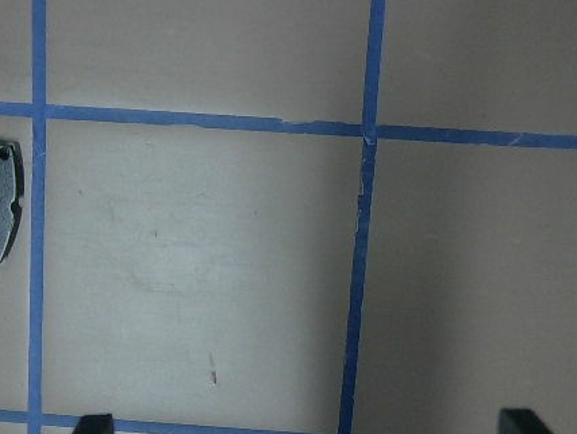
<question>Point column 196, row 75 — depth?</question>
<answer>The camera is 44.1 centimetres from point column 196, row 75.</answer>
<question>How far off is point column 150, row 207 from whoever took this picture?</question>
<answer>45.7 centimetres, roughly.</answer>
<question>what depth is point column 102, row 318 at</question>
<answer>Estimated at 47.0 centimetres.</answer>
<question>Give the depth of point column 253, row 134 relative to the camera.</question>
<answer>About 44.9 centimetres from the camera.</answer>
<question>Estimate the camera's range to point column 511, row 390.</question>
<answer>The camera is 48.5 centimetres from point column 511, row 390.</answer>
<question>What distance separates point column 220, row 292 from the camera?</question>
<answer>About 46.8 centimetres.</answer>
